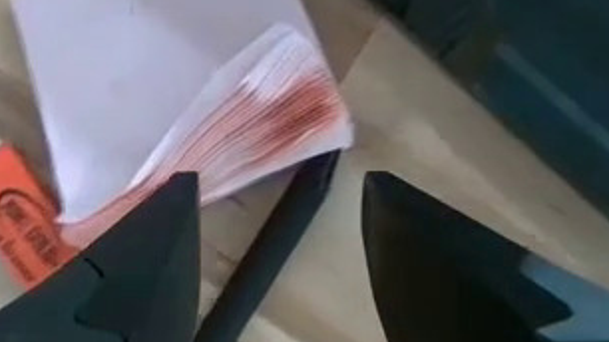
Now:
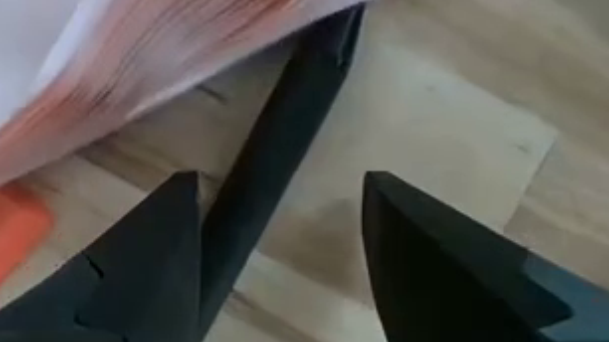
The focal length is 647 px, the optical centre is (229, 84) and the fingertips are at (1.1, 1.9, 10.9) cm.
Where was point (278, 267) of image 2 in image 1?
[271, 328]
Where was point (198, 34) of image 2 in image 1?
[237, 157]
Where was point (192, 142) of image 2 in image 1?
[220, 232]
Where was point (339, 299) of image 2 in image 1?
out of view
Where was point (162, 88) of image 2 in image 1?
[211, 190]
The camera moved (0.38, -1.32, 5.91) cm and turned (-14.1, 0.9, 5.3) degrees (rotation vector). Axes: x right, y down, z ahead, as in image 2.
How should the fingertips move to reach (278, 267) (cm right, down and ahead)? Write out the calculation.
Same point in image 1: (271, 328)
Lens distortion: small
Corrected for the turn = (271, 328) rotated by (14.1, -0.9, -5.3) degrees = (273, 154)
Disparity in y = 154 - 267 = -113 px
Pixels from centre = 154 - 84 = 70 px
Depth = (focal length · move down - pixels from centre · move ahead) / disparity = (647 · (-1.32) - 70 · 5.91) / (-113) = (-854.04 - 413.7) / (-113) = -1267.74 / (-113) = 11.2 cm
Right of the camera = (x - centre x) · depth / focal length = (278 - 229) · 11.2 / 647 = 0.8 cm
Down from the camera = (y - centre y) · depth / focal length = (267 - 84) · 11.2 / 647 = 3.2 cm
From the fingertips = (right, down, depth) - fingertips = (0.8, 3.2, 11.2) - (1.1, 1.9, 10.9) = (-0.3, 1.3, 0.3) cm
If I closed now, would that point be between the fingertips? maybe
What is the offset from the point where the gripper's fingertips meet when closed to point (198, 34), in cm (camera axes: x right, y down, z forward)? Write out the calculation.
Same point in image 1: (237, 157)
Lens distortion: small
Corrected for the turn = (237, 157) rotated by (14.1, -0.9, -5.3) degrees = (226, -3)
Disparity in y = -3 - 34 = -37 px
Pixels from centre = -3 - 84 = -87 px
Depth = (focal length · move down - pixels from centre · move ahead) / disparity = (647 · (-1.32) - (-87) · 5.91) / (-37) = (-854.04 - (-514.17)) / (-37) = -339.87 / (-37) = 9.2 cm
Right of the camera = (x - centre x) · depth / focal length = (198 - 229) · 9.2 / 647 = -0.4 cm
Down from the camera = (y - centre y) · depth / focal length = (34 - 84) · 9.2 / 647 = -0.7 cm
From the fingertips = (right, down, depth) - fingertips = (-0.4, -0.7, 9.2) - (1.1, 1.9, 10.9) = (-1.5, -2.6, -1.7) cm
If I closed now, would that point be between the fingertips? no
